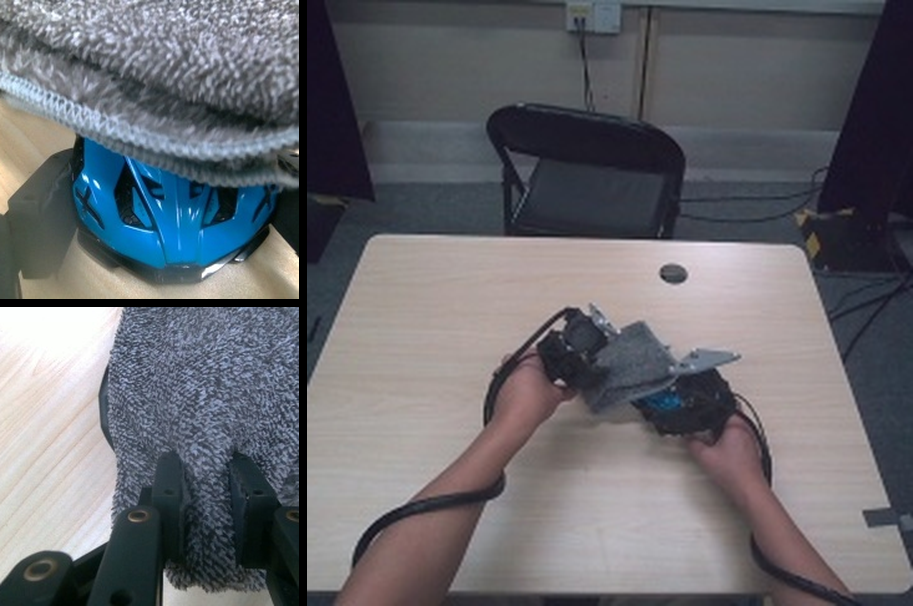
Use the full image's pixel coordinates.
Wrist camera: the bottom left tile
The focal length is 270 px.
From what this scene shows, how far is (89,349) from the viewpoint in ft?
0.648

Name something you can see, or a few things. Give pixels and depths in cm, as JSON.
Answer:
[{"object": "grey cloth", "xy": [237, 388], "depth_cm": 11.3}]

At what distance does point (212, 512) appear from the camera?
0.287 feet

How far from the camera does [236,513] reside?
8.2 centimetres

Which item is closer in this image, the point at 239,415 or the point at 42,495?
the point at 239,415

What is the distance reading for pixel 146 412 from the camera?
5.06 inches

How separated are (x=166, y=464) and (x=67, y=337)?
6.14 inches

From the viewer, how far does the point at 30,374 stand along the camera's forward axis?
20.1 cm

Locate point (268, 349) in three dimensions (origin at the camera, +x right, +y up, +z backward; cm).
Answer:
(5.7, 5.1, -12.3)

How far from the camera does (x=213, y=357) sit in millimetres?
127

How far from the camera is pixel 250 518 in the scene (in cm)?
7.3

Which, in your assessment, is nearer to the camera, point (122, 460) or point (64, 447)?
point (122, 460)

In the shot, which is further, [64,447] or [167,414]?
[64,447]

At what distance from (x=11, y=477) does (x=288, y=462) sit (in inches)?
6.50

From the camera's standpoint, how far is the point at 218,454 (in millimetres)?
95

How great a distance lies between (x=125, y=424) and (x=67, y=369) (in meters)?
0.086

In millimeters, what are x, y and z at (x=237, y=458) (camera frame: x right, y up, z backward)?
(32, -1, -94)
